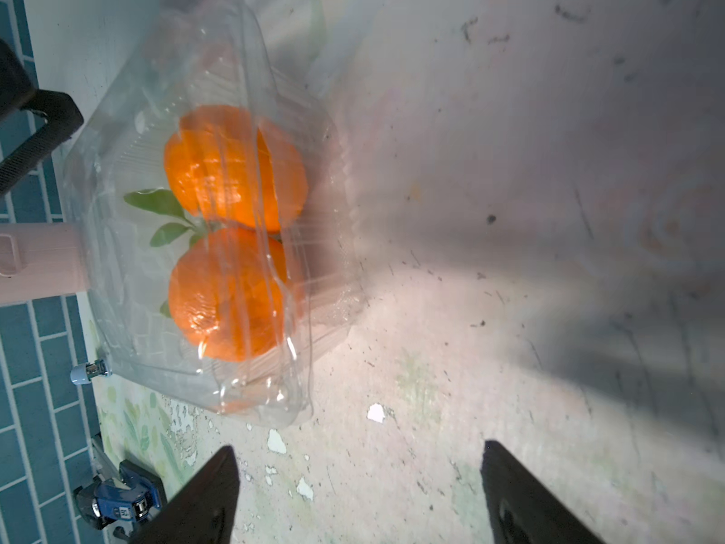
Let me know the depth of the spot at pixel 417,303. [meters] 0.14 meters or so.
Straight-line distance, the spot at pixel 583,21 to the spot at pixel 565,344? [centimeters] Roughly 10 centimeters in a straight line.
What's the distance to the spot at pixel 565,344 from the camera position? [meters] About 0.11 meters from the camera.
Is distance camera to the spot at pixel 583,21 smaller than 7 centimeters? Nope.
